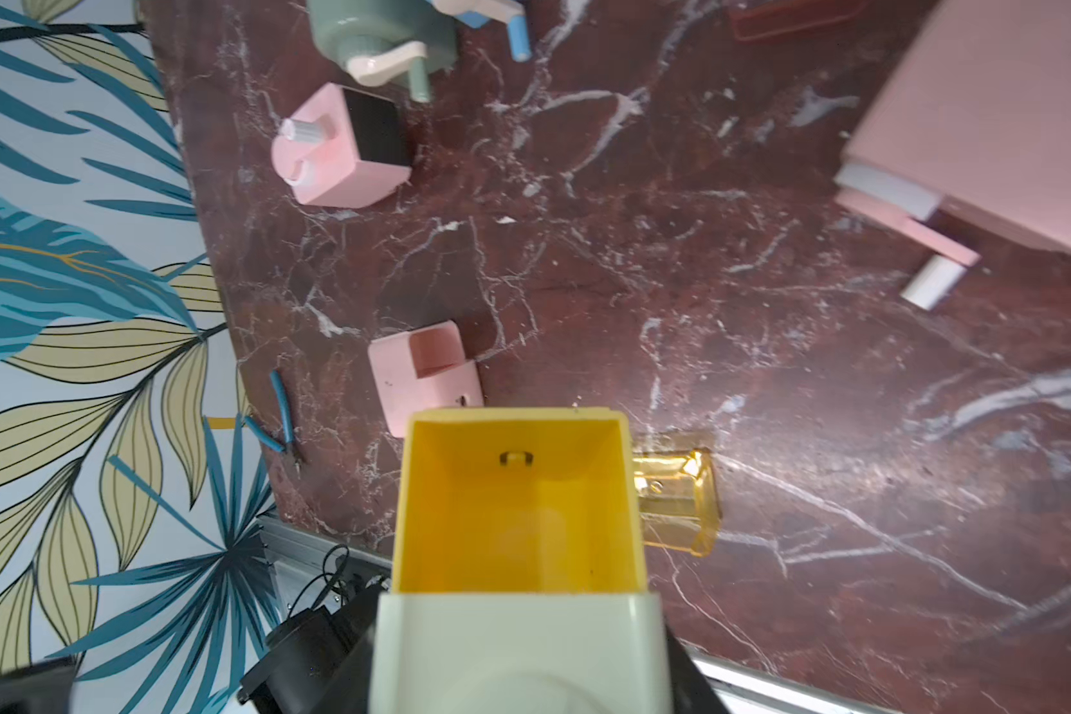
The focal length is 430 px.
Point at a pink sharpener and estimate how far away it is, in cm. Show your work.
Position in the image: (339, 152)
Opposite edges: (292, 188), (396, 110)
Size in the image = sqrt((396 - 292)^2 + (188 - 110)^2) = 130 px
Real size: about 9.2 cm
Depth = focal length * real size / size in the image = 430 * 9.2 / 130 = 30.4 cm
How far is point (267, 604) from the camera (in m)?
0.684
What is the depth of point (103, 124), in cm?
53.6
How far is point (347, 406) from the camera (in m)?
0.469
